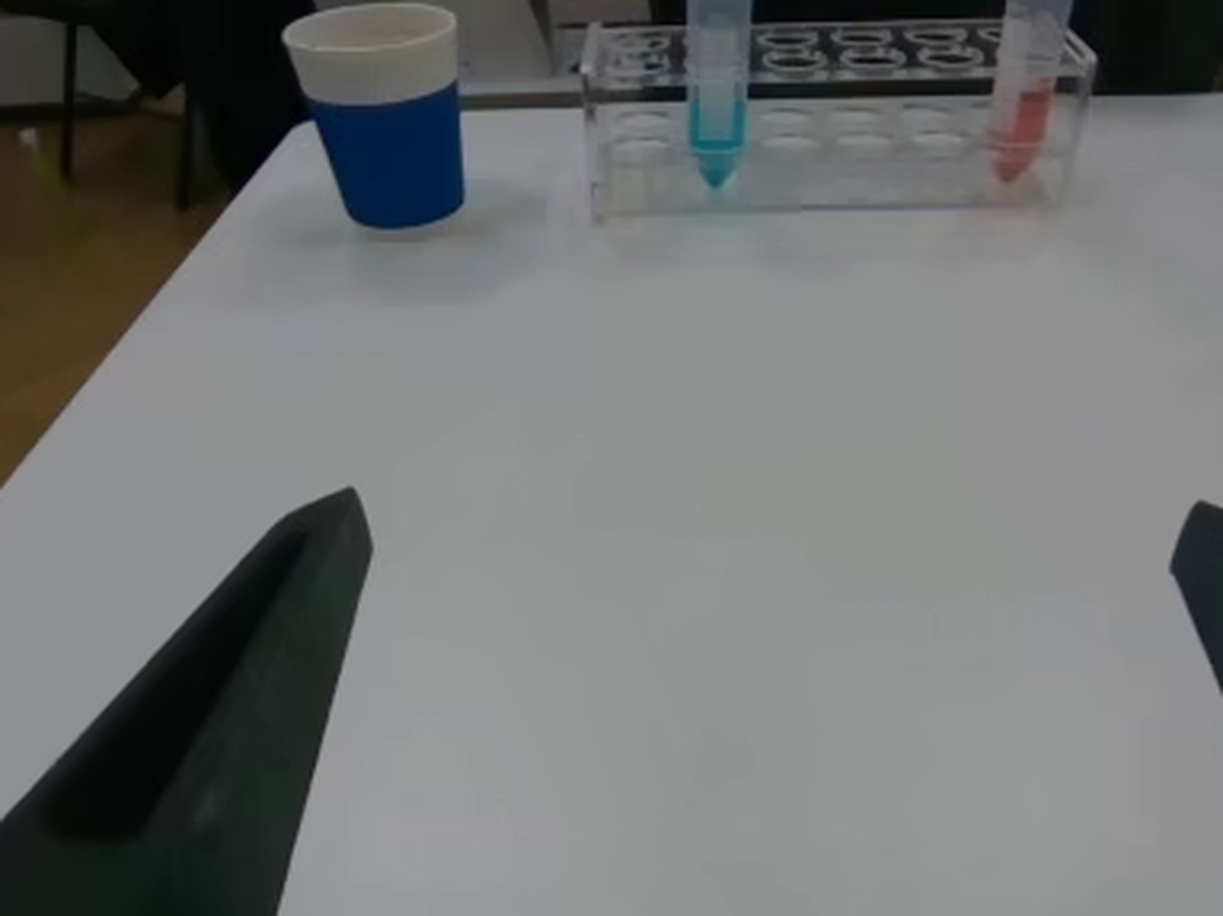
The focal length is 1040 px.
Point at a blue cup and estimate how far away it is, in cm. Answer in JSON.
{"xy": [384, 161], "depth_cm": 46.9}
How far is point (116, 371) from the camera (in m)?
0.417
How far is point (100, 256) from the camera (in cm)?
212.2
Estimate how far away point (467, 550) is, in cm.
33.6
